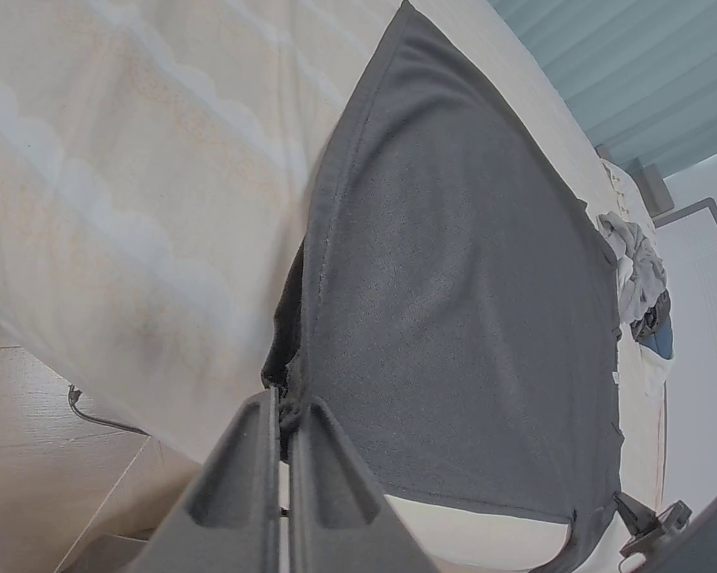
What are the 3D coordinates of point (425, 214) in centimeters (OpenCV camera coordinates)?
(4.1, -4.2, 19.7)

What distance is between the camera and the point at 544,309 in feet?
0.936

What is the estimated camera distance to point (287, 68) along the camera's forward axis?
0.161 metres

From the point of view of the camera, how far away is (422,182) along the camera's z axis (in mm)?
203

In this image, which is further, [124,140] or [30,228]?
[124,140]

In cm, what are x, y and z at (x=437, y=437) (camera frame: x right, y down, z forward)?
(4.3, 7.9, 17.3)

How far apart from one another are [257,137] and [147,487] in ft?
1.848

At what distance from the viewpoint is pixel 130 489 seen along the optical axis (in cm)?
39.5

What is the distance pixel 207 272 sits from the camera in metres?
0.114

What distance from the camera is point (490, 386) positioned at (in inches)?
8.20

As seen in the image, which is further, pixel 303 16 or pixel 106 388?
pixel 303 16

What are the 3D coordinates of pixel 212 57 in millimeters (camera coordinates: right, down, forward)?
(-69, -114, 129)

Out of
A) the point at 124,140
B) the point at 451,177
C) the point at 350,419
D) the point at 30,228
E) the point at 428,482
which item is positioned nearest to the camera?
the point at 30,228

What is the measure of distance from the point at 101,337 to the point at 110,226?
39 mm

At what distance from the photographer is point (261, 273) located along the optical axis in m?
0.129

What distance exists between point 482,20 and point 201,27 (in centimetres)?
76.5

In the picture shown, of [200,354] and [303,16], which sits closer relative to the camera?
[200,354]

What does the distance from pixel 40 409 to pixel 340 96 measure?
1.737ft

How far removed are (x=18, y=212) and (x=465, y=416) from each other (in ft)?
0.758

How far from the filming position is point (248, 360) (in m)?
0.120

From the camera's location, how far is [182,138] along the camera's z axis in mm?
113

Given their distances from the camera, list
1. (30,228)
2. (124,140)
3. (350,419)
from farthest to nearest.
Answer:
(350,419)
(124,140)
(30,228)

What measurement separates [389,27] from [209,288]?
29.1cm
